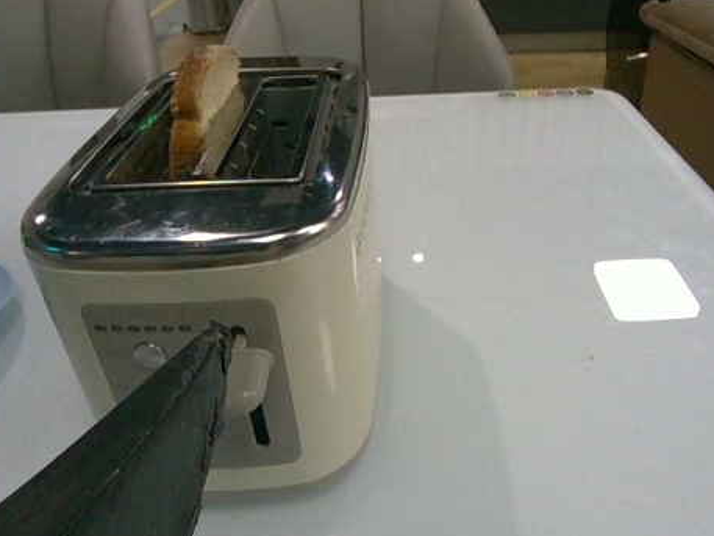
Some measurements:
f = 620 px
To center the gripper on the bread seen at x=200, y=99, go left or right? left
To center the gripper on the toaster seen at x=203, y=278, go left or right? left
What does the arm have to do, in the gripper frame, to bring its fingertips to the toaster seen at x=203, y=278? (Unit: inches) 3.7 to the left / 3.6 down / 5.1 forward
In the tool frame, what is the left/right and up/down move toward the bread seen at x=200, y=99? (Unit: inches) 4.7 to the left / 2.1 down
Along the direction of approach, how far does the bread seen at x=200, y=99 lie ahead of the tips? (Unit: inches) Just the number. 9.3
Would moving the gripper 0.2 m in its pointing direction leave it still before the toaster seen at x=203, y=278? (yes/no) No.
